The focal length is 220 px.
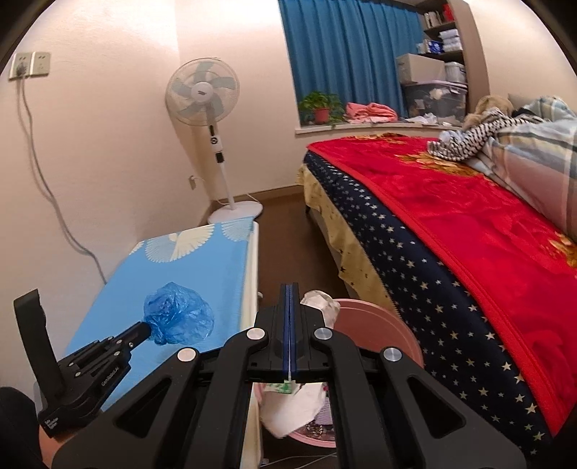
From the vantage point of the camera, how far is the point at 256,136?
1.46m

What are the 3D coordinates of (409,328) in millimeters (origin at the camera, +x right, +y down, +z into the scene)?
(189, 142, 286)

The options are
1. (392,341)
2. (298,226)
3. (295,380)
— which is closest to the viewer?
(295,380)

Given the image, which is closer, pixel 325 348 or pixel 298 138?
pixel 325 348

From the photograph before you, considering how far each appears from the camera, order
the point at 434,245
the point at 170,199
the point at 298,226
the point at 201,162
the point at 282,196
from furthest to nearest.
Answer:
the point at 282,196 > the point at 201,162 > the point at 298,226 > the point at 170,199 > the point at 434,245

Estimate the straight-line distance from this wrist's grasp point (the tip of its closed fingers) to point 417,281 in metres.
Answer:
0.21

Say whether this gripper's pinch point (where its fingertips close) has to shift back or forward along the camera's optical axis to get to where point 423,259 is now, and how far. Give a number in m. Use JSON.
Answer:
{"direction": "forward", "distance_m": 0.126}

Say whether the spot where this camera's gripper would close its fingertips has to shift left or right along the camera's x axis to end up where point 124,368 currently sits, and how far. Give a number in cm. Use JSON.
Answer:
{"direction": "left", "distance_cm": 13.2}

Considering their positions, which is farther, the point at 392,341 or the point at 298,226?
the point at 298,226

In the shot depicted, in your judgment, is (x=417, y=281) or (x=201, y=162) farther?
(x=201, y=162)

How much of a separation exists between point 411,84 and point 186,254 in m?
2.52

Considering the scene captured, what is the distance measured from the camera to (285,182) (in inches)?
65.74

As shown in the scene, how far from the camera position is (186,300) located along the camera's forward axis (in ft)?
0.74

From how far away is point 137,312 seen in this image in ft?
1.30

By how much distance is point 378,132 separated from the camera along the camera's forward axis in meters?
1.50

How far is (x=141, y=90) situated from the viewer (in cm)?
70.1

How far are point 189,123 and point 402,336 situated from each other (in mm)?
1434

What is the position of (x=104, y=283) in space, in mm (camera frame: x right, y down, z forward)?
(-545, 136, 480)

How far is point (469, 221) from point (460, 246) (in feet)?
0.24

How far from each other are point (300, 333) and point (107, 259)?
0.71 metres

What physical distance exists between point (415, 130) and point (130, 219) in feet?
6.69

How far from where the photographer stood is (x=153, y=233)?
2.685ft

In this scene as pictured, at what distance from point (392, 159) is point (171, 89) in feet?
3.96

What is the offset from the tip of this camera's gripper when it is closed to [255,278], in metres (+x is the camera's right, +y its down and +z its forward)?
(-0.071, 0.050, 0.330)

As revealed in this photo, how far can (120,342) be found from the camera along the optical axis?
15.0cm

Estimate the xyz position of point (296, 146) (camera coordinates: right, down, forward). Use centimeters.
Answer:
(5.8, -67.1, 154.2)

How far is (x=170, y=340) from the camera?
19.8cm
